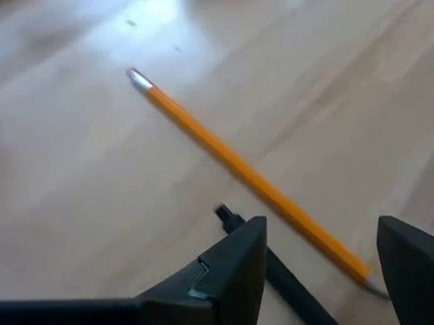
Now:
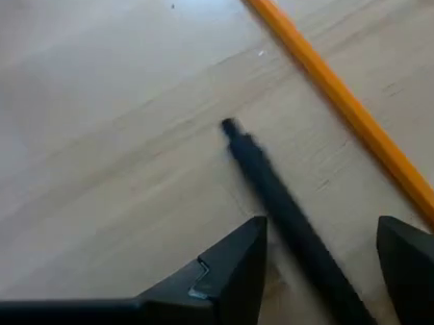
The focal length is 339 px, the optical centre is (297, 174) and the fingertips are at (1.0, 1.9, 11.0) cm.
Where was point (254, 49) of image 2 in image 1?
[200, 165]
